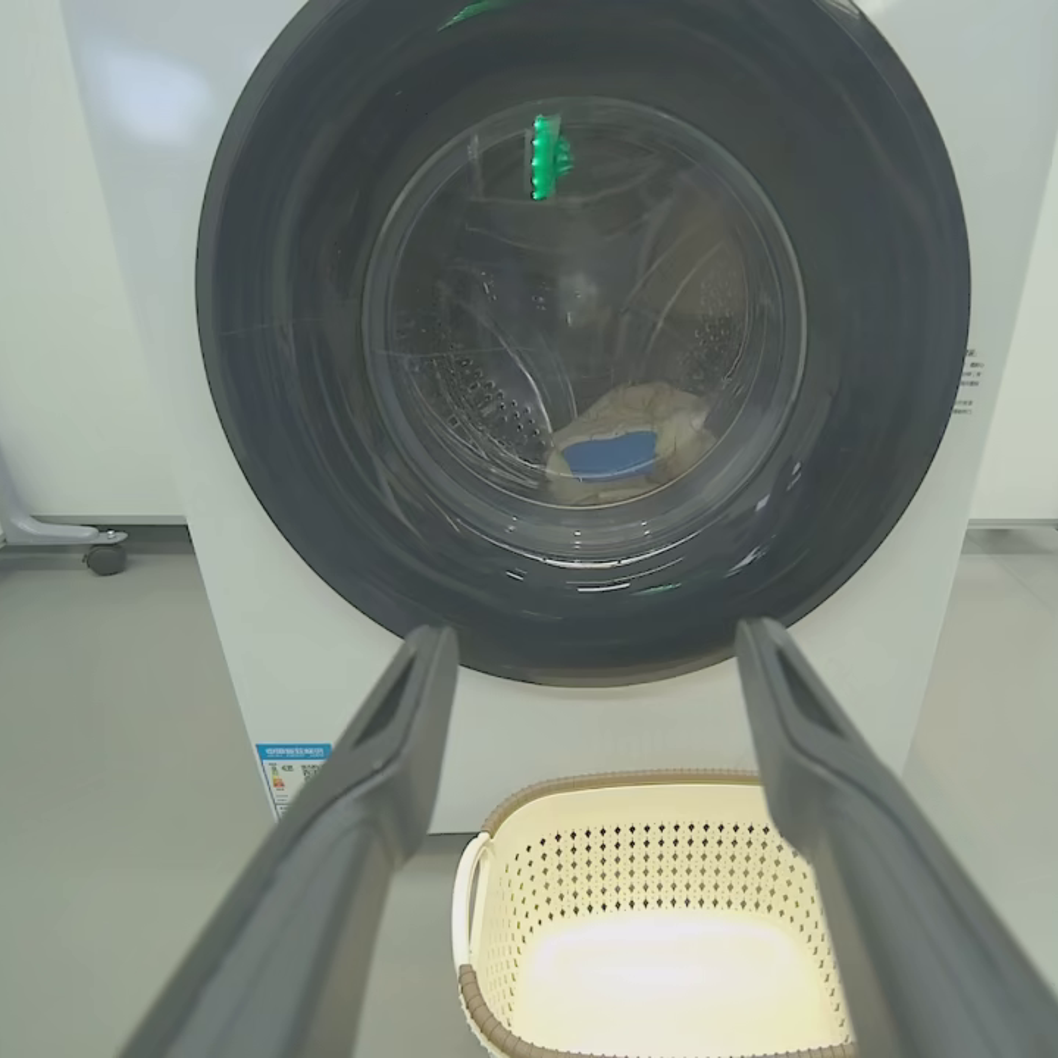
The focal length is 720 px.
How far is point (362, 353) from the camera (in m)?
0.48
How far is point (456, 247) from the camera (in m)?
0.47
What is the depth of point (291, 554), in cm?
52.5
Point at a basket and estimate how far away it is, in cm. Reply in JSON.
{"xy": [637, 913], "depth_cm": 59.4}
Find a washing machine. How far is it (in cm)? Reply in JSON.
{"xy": [572, 254], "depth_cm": 48.4}
